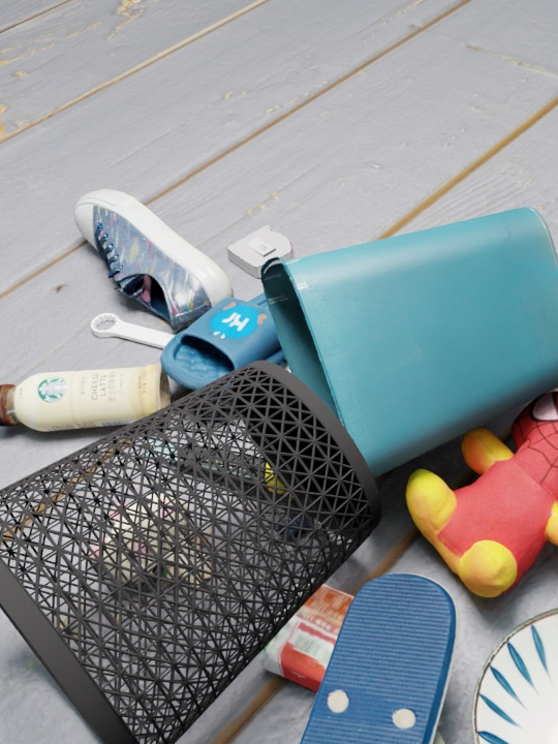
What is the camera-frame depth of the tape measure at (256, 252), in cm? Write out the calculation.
Opposite edges: (236, 266), (284, 235)
Actual span across the line of sight ~ 6.5 cm
Apparent span = sqrt((284 - 236)**2 + (266 - 235)**2) = 57 px
Focal length ~ 950 px
Depth = focal length * actual span / apparent span = 950 * 6.5 / 57 = 108.3 cm
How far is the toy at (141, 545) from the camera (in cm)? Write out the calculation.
Opposite edges: (88, 543), (210, 544)
Actual span across the line of sight ~ 10.3 cm
Apparent span = sqrt((210 - 88)**2 + (544 - 543)**2) = 122 px
Depth = focal length * actual span / apparent span = 950 * 10.3 / 122 = 80.2 cm
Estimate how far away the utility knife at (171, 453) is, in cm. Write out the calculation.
Opposite edges: (148, 440), (286, 487)
Actual span across the line of sight ~ 13.3 cm
Apparent span = sqrt((286 - 148)**2 + (487 - 440)**2) = 146 px
Depth = focal length * actual span / apparent span = 950 * 13.3 / 146 = 86.5 cm
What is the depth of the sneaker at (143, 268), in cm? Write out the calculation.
Opposite edges: (76, 203), (209, 309)
Actual span across the line of sight ~ 18.4 cm
Apparent span = sqrt((209 - 76)**2 + (309 - 203)**2) = 170 px
Depth = focal length * actual span / apparent span = 950 * 18.4 / 170 = 102.8 cm
